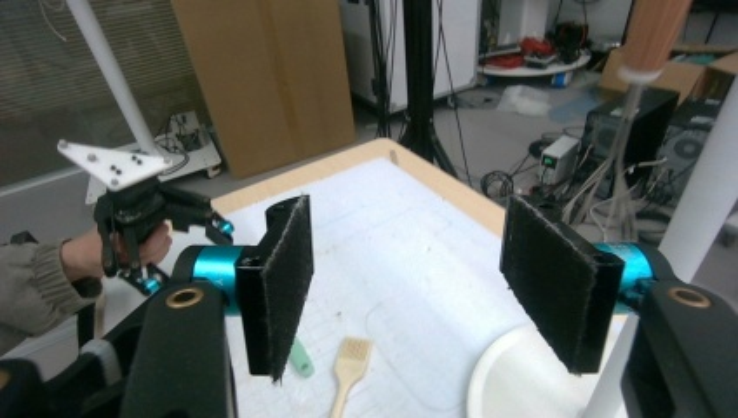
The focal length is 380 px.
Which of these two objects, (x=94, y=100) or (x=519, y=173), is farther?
(x=94, y=100)

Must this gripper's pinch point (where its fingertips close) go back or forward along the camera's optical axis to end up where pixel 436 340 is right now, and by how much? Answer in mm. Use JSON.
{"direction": "forward", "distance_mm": 297}

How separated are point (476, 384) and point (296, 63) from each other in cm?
181.4

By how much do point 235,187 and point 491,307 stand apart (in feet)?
5.74

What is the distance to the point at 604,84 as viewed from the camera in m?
2.30

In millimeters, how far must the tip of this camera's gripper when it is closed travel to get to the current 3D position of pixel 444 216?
482

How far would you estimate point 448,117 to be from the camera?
2.44m

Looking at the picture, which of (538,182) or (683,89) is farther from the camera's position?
(683,89)

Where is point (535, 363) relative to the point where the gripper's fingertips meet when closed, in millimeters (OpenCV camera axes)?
(152, 144, 253)

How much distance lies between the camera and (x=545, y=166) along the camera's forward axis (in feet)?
5.42

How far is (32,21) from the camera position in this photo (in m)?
1.90

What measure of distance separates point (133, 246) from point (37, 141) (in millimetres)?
2482

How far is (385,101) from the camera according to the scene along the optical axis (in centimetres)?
146.7

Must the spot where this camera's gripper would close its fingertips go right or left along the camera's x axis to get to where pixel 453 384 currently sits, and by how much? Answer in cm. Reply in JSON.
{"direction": "right", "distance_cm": 7.3}

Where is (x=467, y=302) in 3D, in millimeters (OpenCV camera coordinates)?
(115, 111, 446)

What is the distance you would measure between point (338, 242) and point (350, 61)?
2103mm

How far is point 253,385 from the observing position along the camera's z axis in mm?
390

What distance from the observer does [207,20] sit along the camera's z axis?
5.299 ft

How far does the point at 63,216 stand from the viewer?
1932mm

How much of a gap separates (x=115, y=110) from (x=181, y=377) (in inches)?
108.44

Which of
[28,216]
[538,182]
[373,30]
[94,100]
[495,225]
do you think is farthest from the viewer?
[94,100]

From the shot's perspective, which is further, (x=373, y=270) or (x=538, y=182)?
(x=538, y=182)

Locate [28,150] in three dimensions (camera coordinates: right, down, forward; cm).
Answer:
(-195.7, -32.8, 215.7)

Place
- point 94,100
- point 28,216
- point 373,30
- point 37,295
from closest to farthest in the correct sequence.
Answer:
point 37,295
point 373,30
point 28,216
point 94,100

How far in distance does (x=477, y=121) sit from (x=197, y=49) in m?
1.59

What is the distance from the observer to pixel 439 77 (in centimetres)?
237.5

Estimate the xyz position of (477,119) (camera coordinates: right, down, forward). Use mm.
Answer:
(672, -550, 2349)
